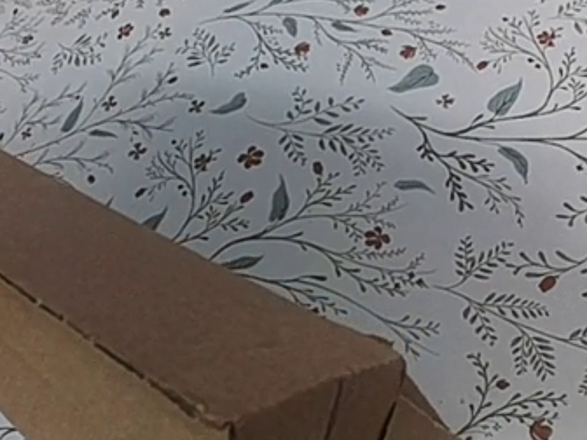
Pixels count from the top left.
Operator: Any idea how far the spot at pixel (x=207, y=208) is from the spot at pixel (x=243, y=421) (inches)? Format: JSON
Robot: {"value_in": 12.8}
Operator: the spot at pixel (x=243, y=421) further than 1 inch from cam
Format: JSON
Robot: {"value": true}
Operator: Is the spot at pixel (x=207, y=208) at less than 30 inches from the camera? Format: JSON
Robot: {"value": true}
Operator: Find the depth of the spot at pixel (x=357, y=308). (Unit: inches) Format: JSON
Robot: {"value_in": 13.1}
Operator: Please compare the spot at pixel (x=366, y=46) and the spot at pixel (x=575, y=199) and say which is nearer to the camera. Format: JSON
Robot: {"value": "spot at pixel (x=575, y=199)"}
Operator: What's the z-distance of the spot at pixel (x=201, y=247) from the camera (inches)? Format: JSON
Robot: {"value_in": 14.9}
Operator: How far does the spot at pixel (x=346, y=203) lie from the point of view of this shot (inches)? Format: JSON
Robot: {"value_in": 14.2}
